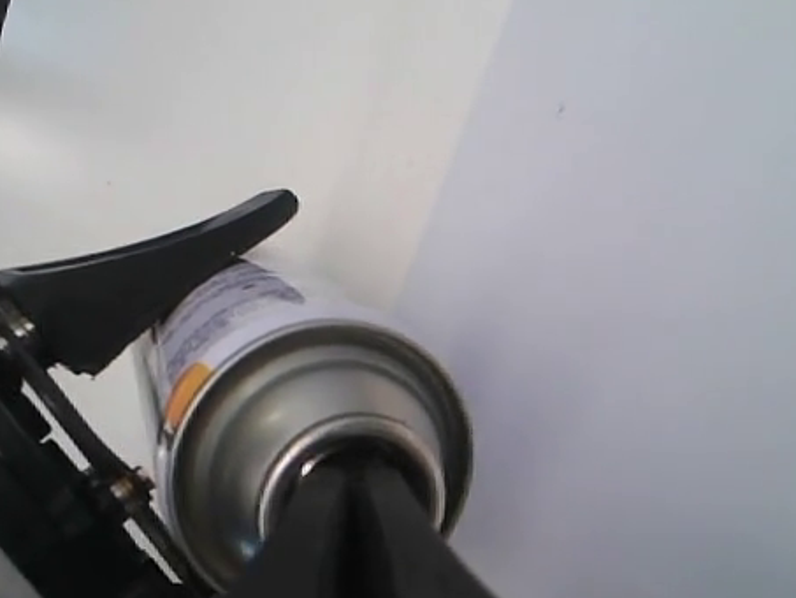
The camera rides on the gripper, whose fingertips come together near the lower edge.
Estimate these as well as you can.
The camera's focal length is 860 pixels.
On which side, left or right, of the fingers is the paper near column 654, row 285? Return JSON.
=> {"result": "right"}
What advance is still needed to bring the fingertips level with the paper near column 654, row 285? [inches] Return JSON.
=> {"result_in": 4.2}
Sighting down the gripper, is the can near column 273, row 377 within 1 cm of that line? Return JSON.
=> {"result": false}
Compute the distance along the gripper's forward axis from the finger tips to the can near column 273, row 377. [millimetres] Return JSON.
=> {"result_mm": 27}
